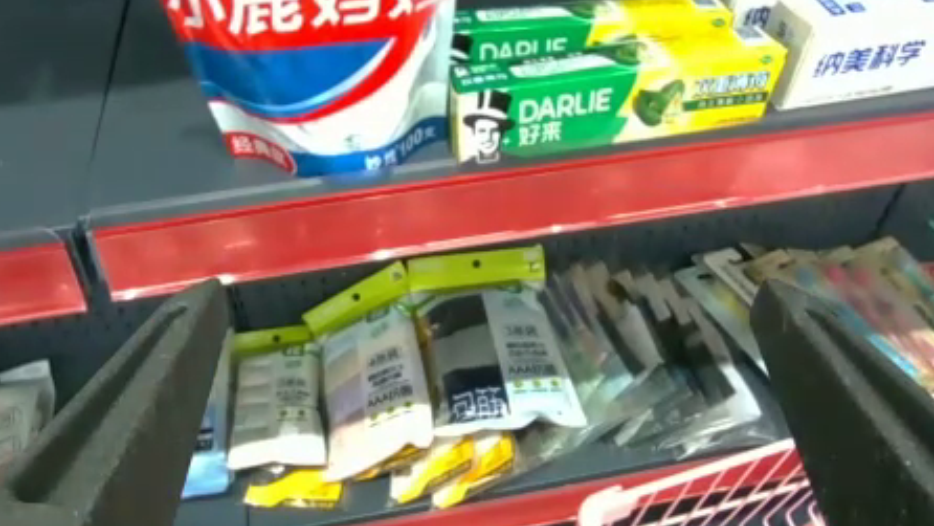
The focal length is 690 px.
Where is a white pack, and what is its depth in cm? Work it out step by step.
Location: (275, 418)
Edge pixels: (236, 400), (317, 396)
Apparent span = √((317 - 236)² + (400 - 396)²) = 81 px
Physical span ≈ 8.2 cm
Depth = focal length × physical span / apparent span = 690 × 8.2 / 81 = 69.9 cm
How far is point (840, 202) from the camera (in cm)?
85.0
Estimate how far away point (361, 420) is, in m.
0.661
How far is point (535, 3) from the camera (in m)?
0.486
